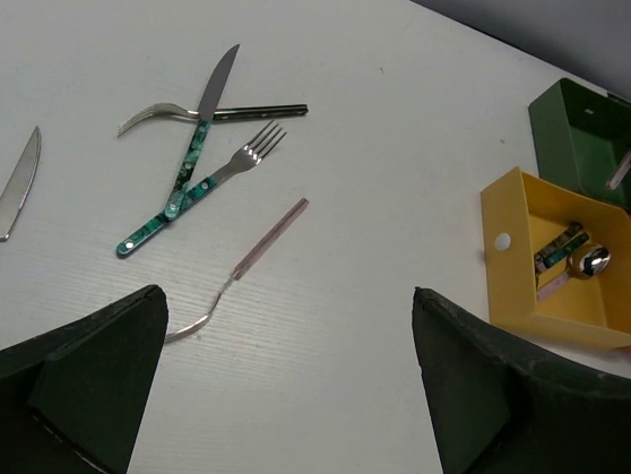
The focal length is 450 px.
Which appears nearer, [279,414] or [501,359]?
[501,359]

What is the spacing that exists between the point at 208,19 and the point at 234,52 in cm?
5.3

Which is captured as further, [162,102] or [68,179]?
[162,102]

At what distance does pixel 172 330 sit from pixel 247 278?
0.277ft

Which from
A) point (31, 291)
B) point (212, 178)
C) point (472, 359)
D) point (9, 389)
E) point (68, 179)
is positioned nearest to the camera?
point (9, 389)

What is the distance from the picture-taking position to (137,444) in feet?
1.113

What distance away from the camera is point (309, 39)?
582 millimetres

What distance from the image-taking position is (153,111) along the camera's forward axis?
448 mm

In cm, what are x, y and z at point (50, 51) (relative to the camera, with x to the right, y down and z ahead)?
(-26.5, -18.5, 43.6)

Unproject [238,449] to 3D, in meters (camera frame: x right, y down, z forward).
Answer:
(-0.065, 0.179, 0.365)

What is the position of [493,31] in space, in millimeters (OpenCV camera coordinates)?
(307, -355, 777)

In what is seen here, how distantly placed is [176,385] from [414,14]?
2.067 ft

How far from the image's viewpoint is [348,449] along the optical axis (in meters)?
0.400

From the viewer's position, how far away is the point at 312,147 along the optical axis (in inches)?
20.28

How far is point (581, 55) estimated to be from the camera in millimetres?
798

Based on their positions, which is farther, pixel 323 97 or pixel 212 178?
pixel 323 97

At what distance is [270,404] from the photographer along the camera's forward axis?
38.9 cm

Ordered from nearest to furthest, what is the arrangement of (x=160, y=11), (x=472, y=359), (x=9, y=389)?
(x=9, y=389)
(x=472, y=359)
(x=160, y=11)

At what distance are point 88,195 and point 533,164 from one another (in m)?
0.594

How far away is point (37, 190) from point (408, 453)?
1.370 feet

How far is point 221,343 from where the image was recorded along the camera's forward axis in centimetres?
39.3

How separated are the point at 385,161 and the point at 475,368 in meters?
0.475

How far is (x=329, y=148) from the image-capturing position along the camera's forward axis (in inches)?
20.64
